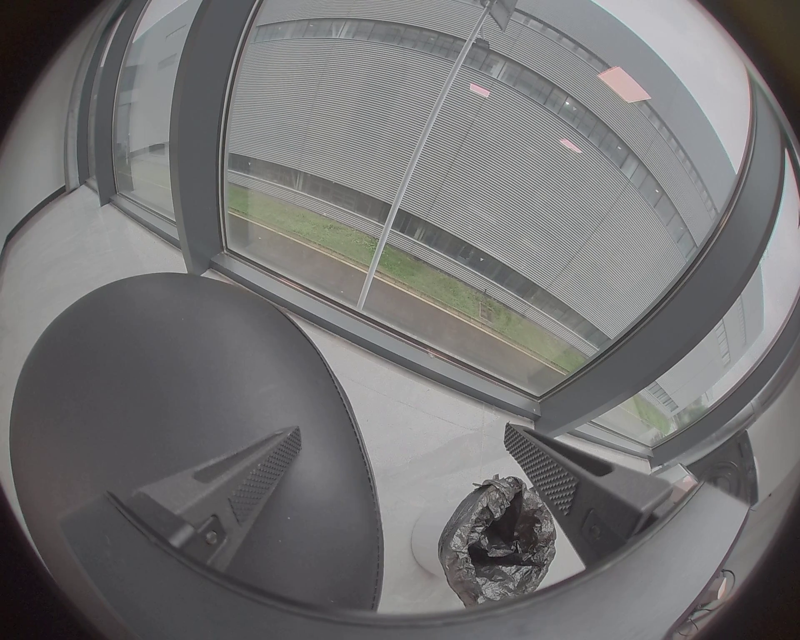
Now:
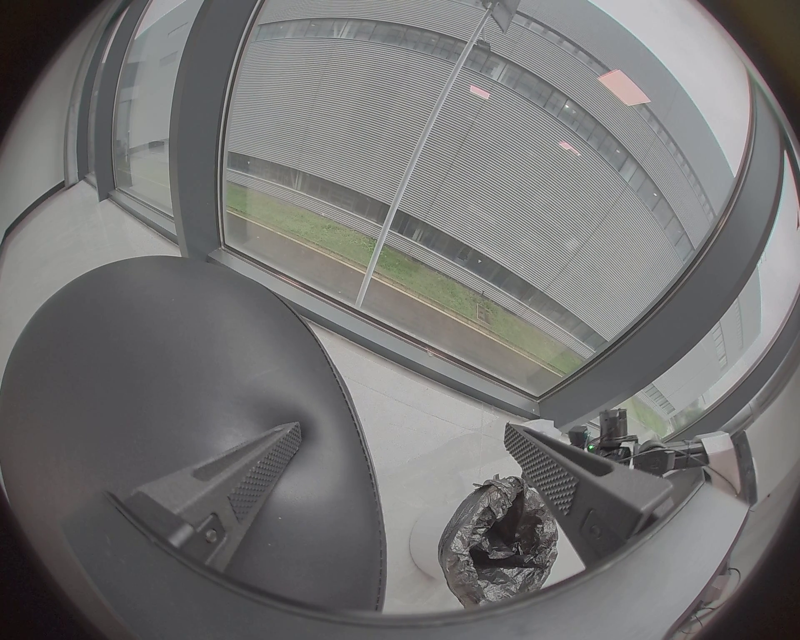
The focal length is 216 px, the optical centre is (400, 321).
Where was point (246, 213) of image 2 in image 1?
[247, 214]
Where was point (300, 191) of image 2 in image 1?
[301, 191]
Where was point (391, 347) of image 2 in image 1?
[393, 349]
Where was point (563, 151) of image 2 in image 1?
[564, 148]
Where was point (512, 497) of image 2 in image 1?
[510, 497]
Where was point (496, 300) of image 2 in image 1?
[496, 303]
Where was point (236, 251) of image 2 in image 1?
[239, 255]
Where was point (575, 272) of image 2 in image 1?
[574, 274]
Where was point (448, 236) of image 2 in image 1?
[448, 240]
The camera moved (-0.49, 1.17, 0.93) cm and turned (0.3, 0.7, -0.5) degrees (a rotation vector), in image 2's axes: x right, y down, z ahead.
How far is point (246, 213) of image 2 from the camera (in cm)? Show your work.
Same point in image 1: (247, 214)
Lens distortion: too large to triangulate
Estimated depth ≈ 54.0 cm
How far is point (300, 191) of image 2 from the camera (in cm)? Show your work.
Same point in image 1: (301, 191)
Lens distortion: too large to triangulate
Estimated depth ≈ 47.8 cm
